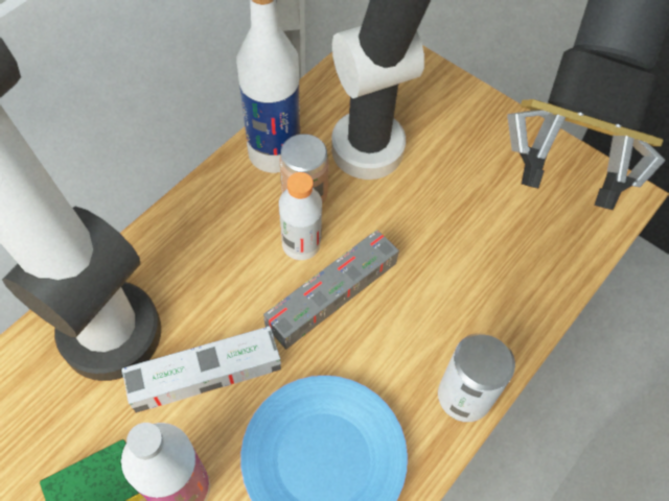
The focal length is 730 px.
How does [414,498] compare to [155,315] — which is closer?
[414,498]

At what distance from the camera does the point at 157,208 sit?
1010 mm

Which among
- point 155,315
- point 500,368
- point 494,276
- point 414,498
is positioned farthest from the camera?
point 494,276

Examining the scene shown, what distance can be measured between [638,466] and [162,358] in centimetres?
71.5

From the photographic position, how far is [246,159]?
1.055 meters

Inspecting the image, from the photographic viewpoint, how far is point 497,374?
0.774 m

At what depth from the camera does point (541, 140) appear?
0.596 meters

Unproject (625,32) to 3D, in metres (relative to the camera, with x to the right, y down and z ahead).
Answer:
(0.223, -0.167, 0.562)

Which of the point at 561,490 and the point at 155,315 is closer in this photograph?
the point at 155,315

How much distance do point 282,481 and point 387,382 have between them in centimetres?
17.2

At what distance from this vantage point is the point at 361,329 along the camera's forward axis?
3.044ft

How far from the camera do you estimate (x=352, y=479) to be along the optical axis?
2.729 ft

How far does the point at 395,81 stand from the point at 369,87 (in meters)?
0.038

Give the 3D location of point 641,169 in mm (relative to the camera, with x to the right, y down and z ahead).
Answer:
(256, -68, 613)

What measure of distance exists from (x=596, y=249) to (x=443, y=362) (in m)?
0.274

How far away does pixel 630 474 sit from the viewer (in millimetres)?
1092

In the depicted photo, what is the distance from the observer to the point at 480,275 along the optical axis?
97.1cm
